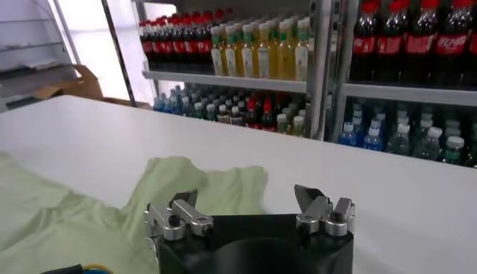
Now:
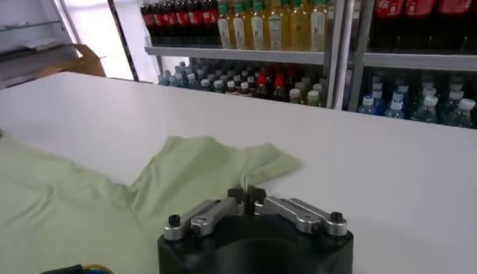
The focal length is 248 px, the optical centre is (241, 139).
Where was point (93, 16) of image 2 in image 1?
[94, 39]
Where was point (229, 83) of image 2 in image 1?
[221, 106]
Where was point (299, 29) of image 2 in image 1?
[285, 60]
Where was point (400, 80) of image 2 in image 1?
[378, 108]
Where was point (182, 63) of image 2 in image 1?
[177, 87]
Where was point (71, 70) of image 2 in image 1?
[69, 91]
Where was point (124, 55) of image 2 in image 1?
[121, 77]
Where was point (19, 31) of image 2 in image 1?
[20, 51]
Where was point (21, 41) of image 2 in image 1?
[22, 60]
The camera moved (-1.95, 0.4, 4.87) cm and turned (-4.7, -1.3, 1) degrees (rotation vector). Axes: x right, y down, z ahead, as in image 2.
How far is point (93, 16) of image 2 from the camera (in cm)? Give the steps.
Same point in image 1: (94, 39)
Lens distortion: small
With the camera's turn undone = (94, 39) rotated by (4.7, 1.3, -1) degrees = (94, 19)
Parallax in y = 19 - 16 = 3 px, too small to triangulate
Depth by eye ~ 235.6 cm
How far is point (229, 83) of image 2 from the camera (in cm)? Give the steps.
Same point in image 1: (221, 106)
Lens distortion: small
With the camera's turn undone = (221, 106) rotated by (4.7, 1.3, -1) degrees = (226, 85)
Parallax in x = 226 - 229 = -3 px, too small to triangulate
Depth by eye ~ 106.4 cm
